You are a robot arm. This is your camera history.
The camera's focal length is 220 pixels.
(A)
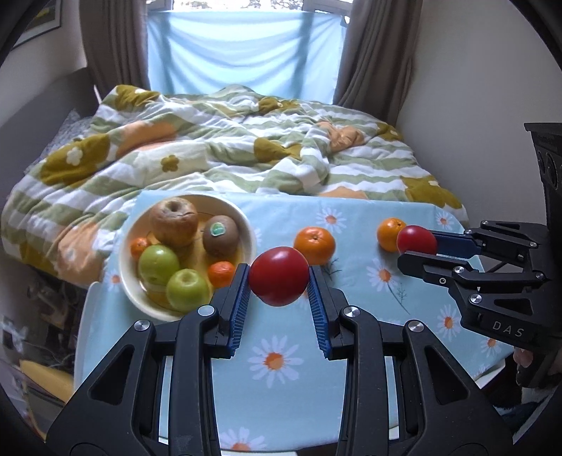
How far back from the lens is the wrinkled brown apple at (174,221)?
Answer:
24.9 centimetres
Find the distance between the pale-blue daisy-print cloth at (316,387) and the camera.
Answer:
20.7 centimetres
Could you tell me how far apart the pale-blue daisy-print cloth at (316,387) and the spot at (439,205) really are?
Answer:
62.8 centimetres
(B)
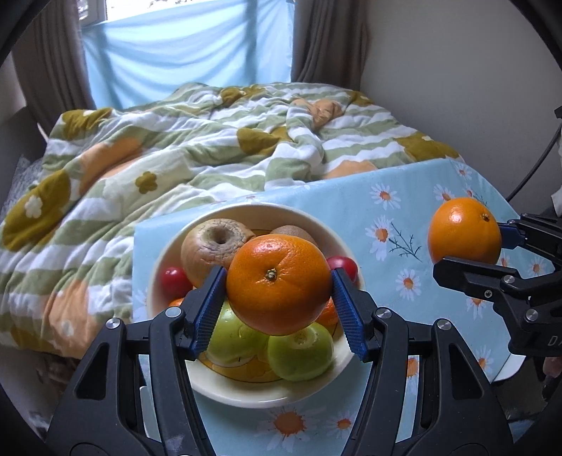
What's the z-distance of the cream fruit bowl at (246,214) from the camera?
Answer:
23.4 centimetres
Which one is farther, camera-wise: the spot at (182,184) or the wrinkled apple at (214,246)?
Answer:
the spot at (182,184)
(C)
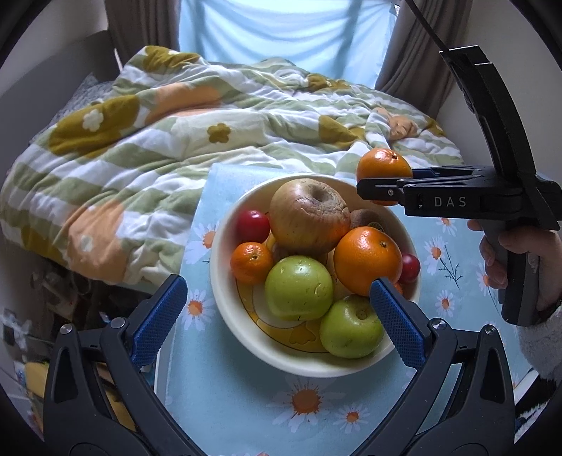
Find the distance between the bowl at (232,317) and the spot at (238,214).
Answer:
9.3 centimetres
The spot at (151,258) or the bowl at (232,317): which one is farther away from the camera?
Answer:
the spot at (151,258)
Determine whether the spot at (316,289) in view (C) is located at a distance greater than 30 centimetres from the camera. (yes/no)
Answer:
no
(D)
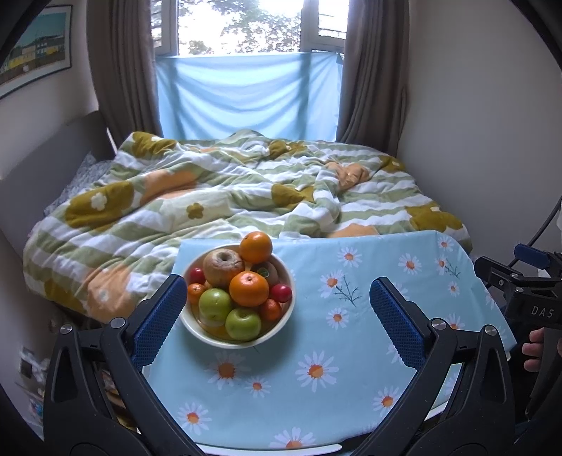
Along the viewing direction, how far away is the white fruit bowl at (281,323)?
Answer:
29.8 centimetres
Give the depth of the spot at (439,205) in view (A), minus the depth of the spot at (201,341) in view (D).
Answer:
25.4 centimetres
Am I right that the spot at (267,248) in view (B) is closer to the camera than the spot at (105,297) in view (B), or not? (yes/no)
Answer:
yes
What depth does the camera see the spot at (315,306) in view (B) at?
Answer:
10.2 centimetres
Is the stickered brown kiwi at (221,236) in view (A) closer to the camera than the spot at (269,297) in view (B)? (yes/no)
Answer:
no
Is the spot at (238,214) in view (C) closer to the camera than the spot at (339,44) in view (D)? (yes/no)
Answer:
yes
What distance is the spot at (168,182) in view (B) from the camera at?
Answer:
53.4 centimetres
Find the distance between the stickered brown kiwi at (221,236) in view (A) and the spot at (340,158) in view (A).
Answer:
69.6 centimetres
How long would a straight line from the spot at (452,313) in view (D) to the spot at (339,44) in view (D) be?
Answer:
159.6 centimetres
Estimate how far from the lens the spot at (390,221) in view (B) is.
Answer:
27.4 centimetres
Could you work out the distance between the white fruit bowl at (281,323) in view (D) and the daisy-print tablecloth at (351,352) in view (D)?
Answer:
12.6 centimetres
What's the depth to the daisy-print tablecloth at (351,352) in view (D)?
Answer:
29.3 centimetres
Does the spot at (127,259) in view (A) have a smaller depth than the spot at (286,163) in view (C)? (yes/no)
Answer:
yes
